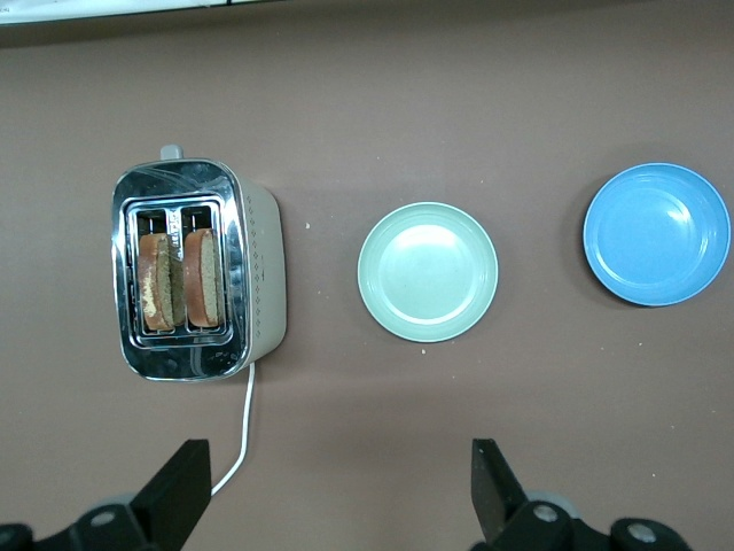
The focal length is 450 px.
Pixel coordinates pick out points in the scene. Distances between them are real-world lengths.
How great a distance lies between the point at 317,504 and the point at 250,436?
0.474 ft

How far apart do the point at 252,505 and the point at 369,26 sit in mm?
743

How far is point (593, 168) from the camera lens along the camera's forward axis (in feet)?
2.082

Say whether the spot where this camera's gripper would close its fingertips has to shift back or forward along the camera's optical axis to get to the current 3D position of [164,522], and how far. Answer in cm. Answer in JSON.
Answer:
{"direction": "back", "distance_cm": 4.7}

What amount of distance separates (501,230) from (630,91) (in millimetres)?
268

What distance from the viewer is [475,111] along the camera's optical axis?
0.644 metres

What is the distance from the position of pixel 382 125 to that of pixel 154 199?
1.098 feet

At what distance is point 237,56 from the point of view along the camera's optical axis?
0.664 meters

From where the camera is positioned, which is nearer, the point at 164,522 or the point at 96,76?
the point at 164,522

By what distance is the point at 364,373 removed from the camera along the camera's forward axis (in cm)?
66.3

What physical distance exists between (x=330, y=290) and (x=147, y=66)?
444 mm

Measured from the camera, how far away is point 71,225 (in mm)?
686

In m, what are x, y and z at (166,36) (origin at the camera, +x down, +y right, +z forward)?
(-0.372, -0.311, 0.669)

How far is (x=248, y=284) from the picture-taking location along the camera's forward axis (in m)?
0.494

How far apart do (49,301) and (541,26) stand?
33.54 inches

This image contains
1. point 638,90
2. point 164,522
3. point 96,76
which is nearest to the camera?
point 164,522

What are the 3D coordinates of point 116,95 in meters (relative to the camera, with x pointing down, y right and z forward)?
(-0.285, -0.392, 0.677)

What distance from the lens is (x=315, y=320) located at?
0.666 metres

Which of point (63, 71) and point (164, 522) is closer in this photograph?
point (164, 522)

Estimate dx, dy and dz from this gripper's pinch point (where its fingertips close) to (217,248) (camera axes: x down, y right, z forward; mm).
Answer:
(-97, -157, 318)

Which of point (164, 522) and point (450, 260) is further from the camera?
point (450, 260)

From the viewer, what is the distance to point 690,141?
2.049 ft

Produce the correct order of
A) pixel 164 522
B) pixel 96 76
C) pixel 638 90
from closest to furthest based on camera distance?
pixel 164 522 → pixel 638 90 → pixel 96 76

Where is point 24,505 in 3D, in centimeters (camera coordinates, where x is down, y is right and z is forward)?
(35.8, -55.2, 70.4)

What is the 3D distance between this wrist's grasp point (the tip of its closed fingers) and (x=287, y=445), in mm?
555

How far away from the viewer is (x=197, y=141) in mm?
671

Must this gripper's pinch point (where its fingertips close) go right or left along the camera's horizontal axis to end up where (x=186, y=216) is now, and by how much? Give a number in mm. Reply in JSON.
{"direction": "left", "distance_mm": 199}
